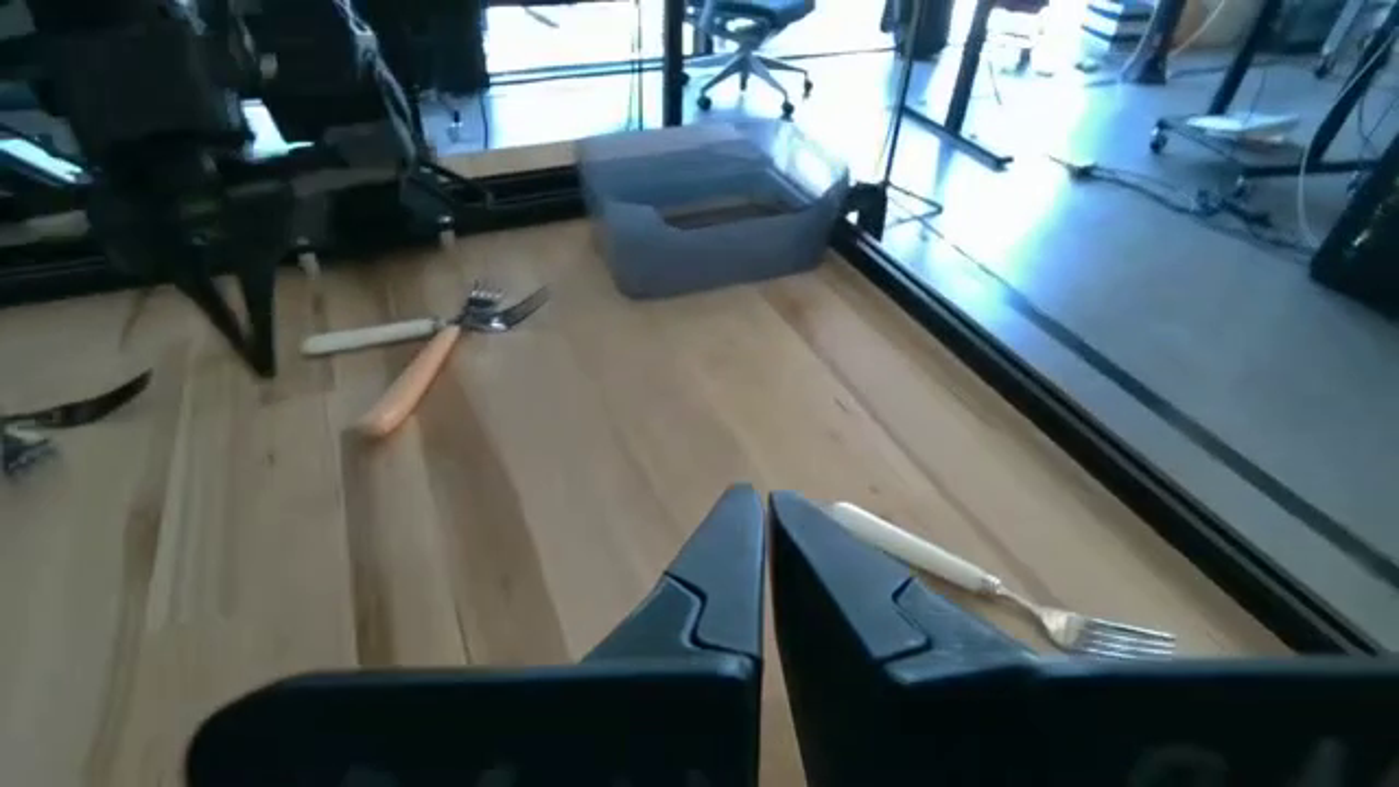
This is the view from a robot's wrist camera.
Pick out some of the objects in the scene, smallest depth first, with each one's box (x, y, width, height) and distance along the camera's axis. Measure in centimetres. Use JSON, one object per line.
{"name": "metal fork", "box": [826, 503, 350, 155], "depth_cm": 34.1}
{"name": "orange-handled fork", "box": [356, 286, 193, 153], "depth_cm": 43.8}
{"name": "metal fork", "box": [302, 280, 201, 76], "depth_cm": 53.8}
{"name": "gray plastic bin", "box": [579, 122, 269, 175], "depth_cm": 67.6}

